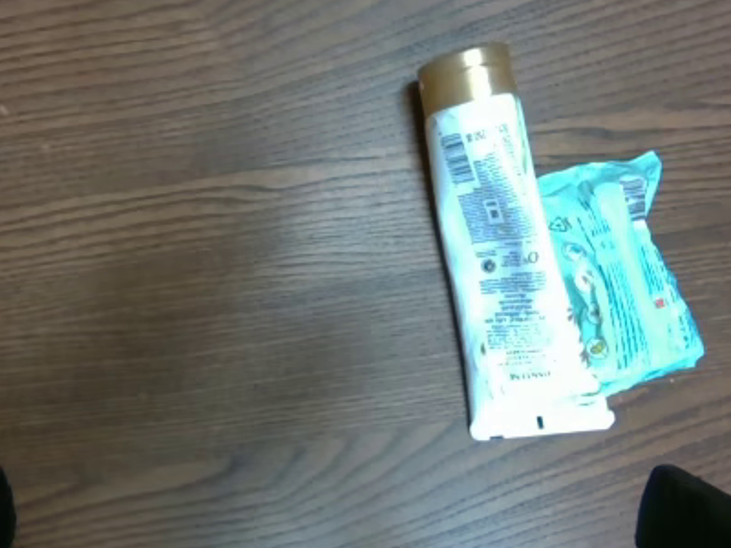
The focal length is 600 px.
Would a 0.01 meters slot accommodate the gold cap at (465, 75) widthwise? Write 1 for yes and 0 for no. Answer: 0
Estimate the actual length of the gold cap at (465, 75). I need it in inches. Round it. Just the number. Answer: 2
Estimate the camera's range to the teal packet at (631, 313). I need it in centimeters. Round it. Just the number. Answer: 32
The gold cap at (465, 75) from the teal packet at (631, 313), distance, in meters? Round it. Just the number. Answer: 0.15
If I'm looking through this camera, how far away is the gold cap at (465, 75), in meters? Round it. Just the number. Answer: 0.29
